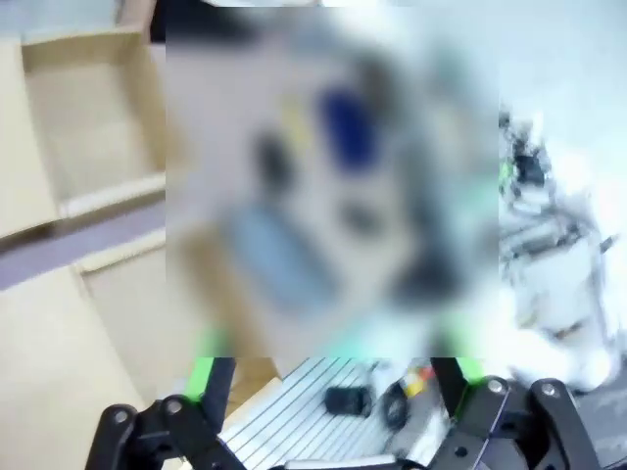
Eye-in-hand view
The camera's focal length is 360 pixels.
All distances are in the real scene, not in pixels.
- pixel 133,435 distance from pixel 332,213: 9 centimetres.
- distant one of pixel 64,405, pixel 288,206: Pixel 64,405.
- pixel 288,206 to pixel 516,409 straight line: 9 centimetres.
